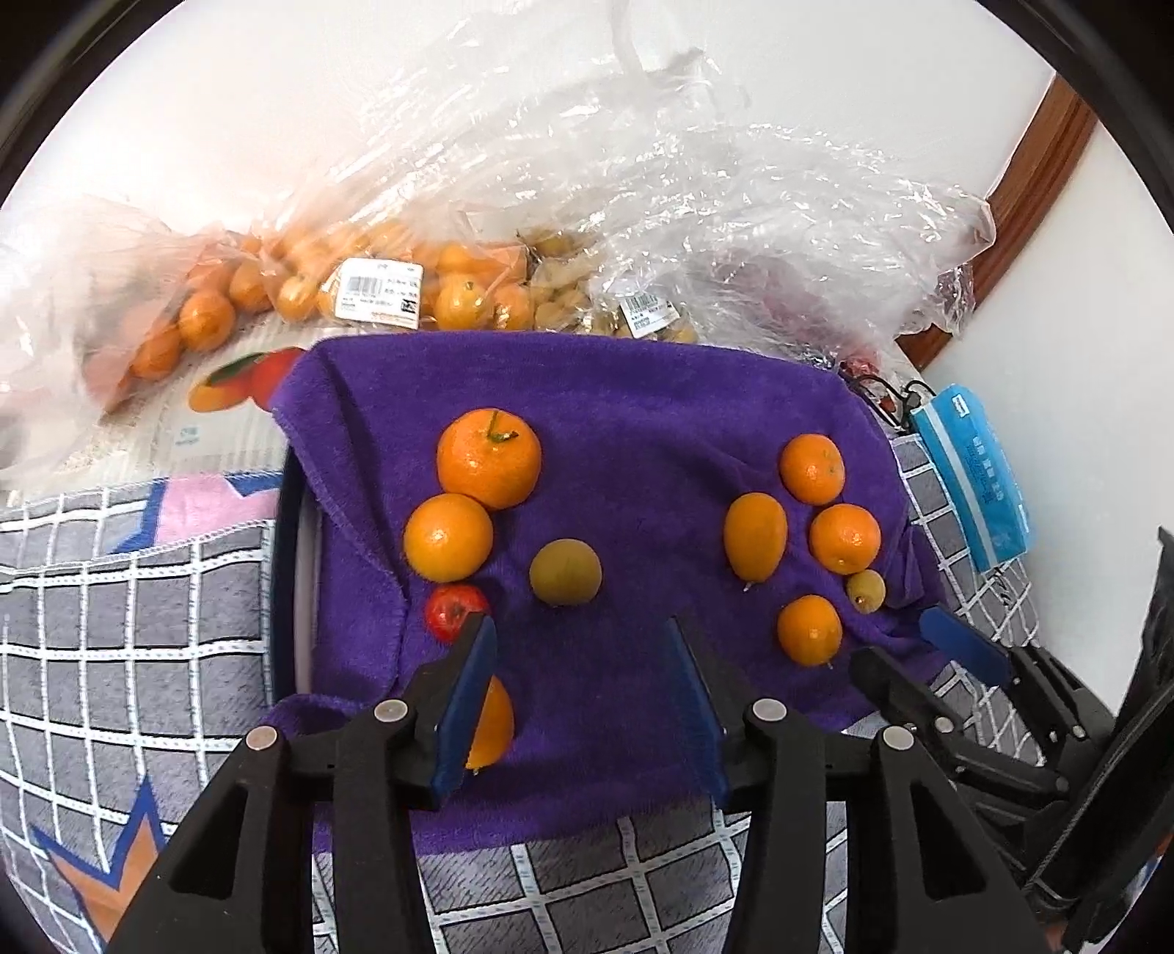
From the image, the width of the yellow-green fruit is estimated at 2.9 cm.
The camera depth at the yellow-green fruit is 17.0 cm.
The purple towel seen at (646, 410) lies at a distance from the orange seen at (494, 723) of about 17.7 cm.
